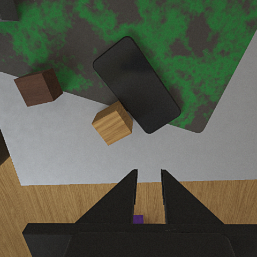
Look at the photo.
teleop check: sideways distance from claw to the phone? 0.020 m to the left.
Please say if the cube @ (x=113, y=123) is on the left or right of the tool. Left.
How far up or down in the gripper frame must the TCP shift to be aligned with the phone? 0.012 m up.
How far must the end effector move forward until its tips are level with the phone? Around 0.196 m.
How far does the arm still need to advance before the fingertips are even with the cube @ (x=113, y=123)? Around 0.158 m.
